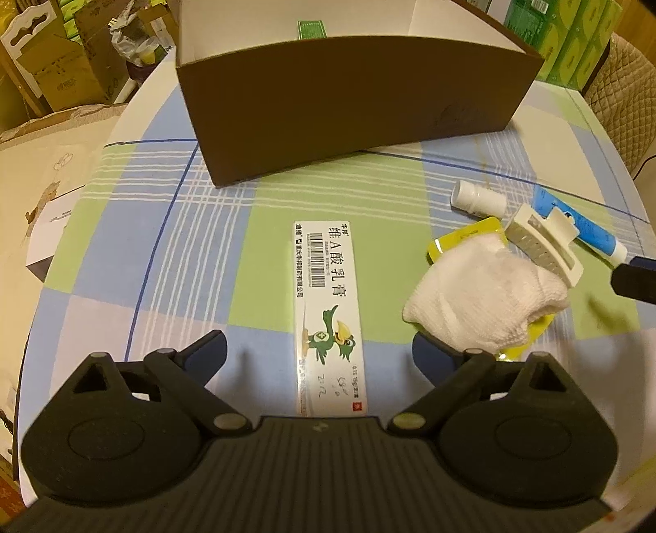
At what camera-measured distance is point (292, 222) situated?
0.223m

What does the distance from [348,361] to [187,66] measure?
19.9cm

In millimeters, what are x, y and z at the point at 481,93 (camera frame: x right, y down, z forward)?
(133, -160, 206)

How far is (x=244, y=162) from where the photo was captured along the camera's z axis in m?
0.210

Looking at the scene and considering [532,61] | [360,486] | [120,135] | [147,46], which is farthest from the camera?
[147,46]

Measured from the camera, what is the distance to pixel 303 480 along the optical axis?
46mm

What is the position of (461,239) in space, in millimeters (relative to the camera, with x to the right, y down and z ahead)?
(96, -27, 205)

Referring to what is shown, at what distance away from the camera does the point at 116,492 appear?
3.4 cm

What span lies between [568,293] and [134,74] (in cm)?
118.3

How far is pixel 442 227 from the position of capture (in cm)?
22.8

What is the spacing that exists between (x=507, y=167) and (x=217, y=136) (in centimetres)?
26.5

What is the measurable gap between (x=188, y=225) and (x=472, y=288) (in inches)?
8.08

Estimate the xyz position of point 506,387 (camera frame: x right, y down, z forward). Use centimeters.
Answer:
(6.0, 3.7, 8.5)

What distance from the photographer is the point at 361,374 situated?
18.3cm

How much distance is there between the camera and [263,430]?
0.198 feet

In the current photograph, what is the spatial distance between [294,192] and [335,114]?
7.0cm

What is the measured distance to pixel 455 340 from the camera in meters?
0.165

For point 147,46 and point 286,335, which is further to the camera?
point 147,46

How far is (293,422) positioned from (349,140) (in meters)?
0.218

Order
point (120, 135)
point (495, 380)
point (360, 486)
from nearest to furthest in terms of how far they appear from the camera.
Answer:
1. point (360, 486)
2. point (495, 380)
3. point (120, 135)

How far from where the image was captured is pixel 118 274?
198 millimetres
